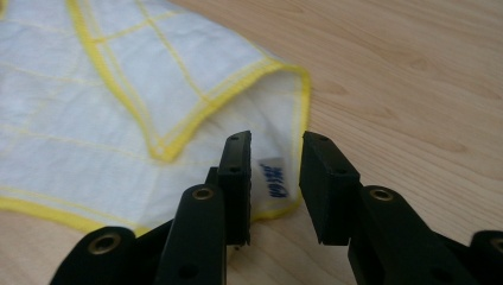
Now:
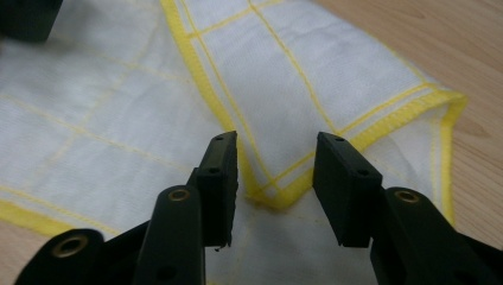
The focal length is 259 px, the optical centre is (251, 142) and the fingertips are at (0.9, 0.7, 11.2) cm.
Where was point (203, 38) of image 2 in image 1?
[108, 43]
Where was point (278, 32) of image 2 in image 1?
[165, 35]
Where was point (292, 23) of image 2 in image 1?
[176, 28]
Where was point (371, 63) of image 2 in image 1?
[231, 49]
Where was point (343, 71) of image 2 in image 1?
[210, 56]
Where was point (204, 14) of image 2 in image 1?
[109, 25]
